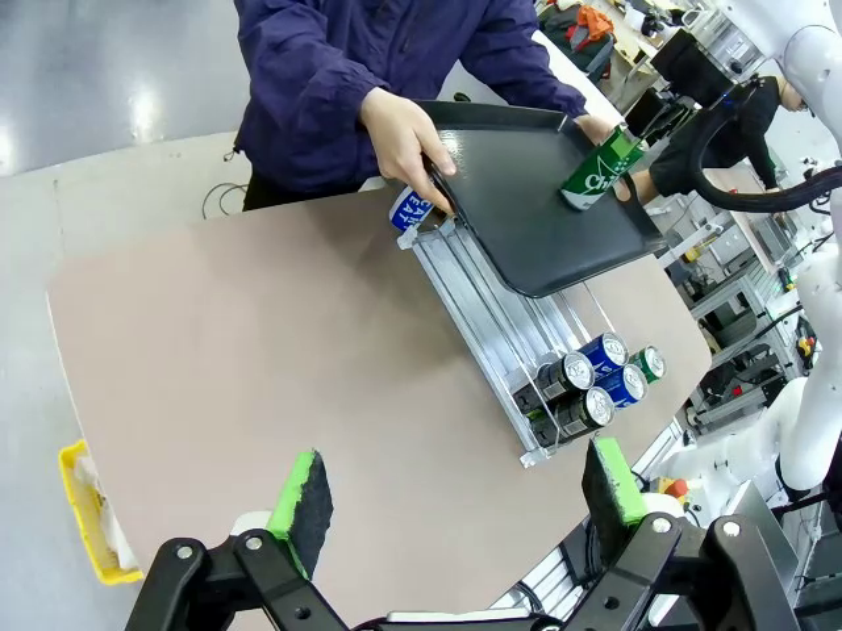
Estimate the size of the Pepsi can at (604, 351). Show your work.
Actual size ~ 4.8 cm
Edges: (596, 338), (616, 368)
Size in the image = sqrt((616 - 596)**2 + (368 - 338)**2) = 36 px
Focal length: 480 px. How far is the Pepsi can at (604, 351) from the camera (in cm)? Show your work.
Depth = focal length * actual size / size in the image = 480 * 4.8 / 36 = 64.0 cm
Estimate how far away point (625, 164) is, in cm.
53.8
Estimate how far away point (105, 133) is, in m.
1.511
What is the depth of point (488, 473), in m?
0.598
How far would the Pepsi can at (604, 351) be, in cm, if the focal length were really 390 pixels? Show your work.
Depth = focal length * actual size / size in the image = 390 * 4.8 / 36 = 52.0 cm
